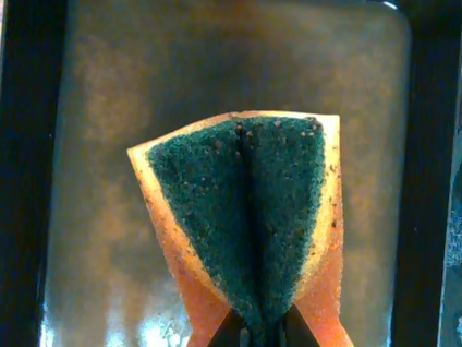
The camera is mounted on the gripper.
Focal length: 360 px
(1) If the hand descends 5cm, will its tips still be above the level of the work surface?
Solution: yes
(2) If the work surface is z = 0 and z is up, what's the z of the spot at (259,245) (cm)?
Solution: 8.9cm
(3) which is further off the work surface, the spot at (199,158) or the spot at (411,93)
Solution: the spot at (199,158)
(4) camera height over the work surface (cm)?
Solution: 18.1cm
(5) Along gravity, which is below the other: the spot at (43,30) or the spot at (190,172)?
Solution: the spot at (43,30)
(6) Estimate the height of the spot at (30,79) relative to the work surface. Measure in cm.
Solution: 2.5cm
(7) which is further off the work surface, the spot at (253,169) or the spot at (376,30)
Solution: the spot at (253,169)
